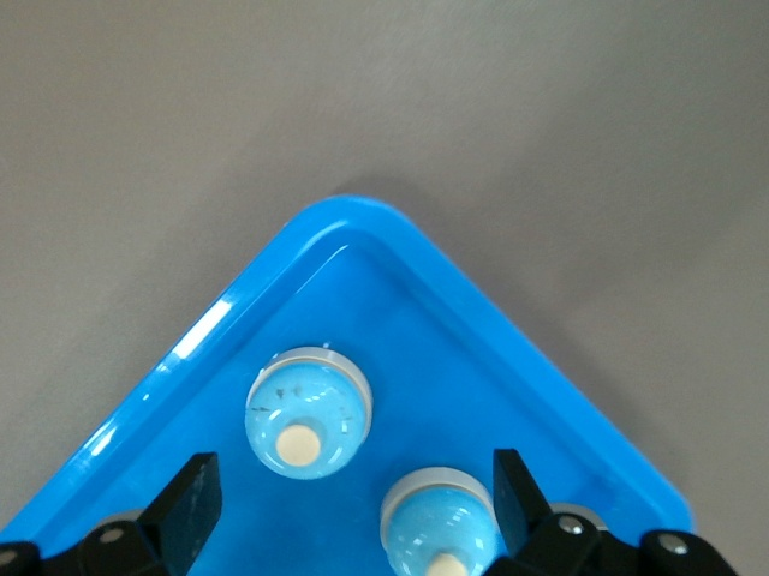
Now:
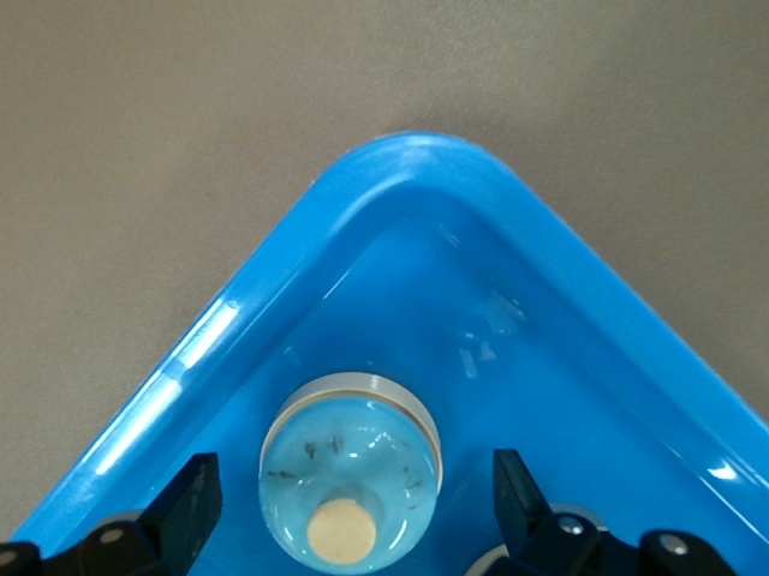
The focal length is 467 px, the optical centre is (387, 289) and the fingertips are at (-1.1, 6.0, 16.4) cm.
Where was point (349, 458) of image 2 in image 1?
[305, 400]
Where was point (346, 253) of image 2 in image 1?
[309, 267]
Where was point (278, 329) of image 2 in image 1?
[262, 315]
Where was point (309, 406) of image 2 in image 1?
[281, 367]
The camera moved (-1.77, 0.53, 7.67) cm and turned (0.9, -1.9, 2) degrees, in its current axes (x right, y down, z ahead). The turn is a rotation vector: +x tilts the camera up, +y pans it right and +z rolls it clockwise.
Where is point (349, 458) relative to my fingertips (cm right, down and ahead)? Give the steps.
Same point in image 1: (305, 400)
Lens distortion: small
With the camera's turn undone = (305, 400) rotated by (-0.9, 1.9, -2) degrees = (325, 410)
Parallax in y = 410 - 458 = -48 px
Pixels from centre = 410 - 289 = 121 px
Depth = (focal length * move down - pixels from centre * move ahead) / parallax = (467 * 0.53 - 121 * 7.67) / (-48) = (247.51 - 928.07) / (-48) = -680.56 / (-48) = 14.2 cm
Right of the camera = (x - centre x) * depth / focal length = (349 - 387) * 14.2 / 467 = -1.2 cm
Down from the camera = (y - centre y) * depth / focal length = (458 - 289) * 14.2 / 467 = 5.1 cm
Offset = (right, down, depth) - fingertips = (-1.2, 5.1, 14.2) - (-1.1, 6.0, 16.4) = (-0.1, -0.9, -2.2) cm
Would closing now pinch that exact spot? maybe
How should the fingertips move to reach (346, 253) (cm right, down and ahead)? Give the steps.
Same point in image 1: (309, 267)
Lens distortion: small
With the camera's turn undone = (309, 267) rotated by (-0.9, 1.9, -2) degrees = (324, 277)
Parallax in y = 277 - 253 = 24 px
Pixels from centre = 277 - 289 = -12 px
Depth = (focal length * move down - pixels from centre * move ahead) / parallax = (467 * 0.53 - (-12) * 7.67) / 24 = (247.51 - (-92.04)) / 24 = 339.55 / 24 = 14.1 cm
Right of the camera = (x - centre x) * depth / focal length = (346 - 387) * 14.1 / 467 = -1.2 cm
Down from the camera = (y - centre y) * depth / focal length = (253 - 289) * 14.1 / 467 = -1.1 cm
Offset = (right, down, depth) - fingertips = (-1.2, -1.1, 14.1) - (-1.1, 6.0, 16.4) = (-0.1, -7.1, -2.3) cm
Would closing now pinch that exact spot? no
